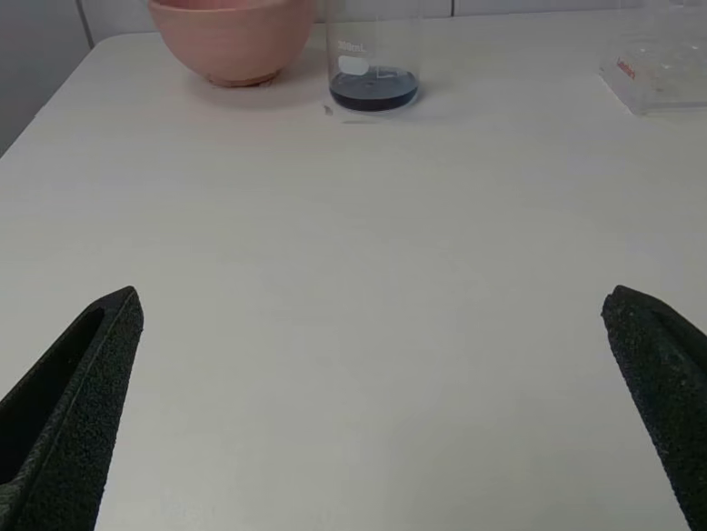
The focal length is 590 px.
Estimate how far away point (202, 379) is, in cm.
28.0
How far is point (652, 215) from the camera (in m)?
0.348
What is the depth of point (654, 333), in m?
0.103
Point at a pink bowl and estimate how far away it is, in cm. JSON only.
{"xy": [235, 39], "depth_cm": 46.3}
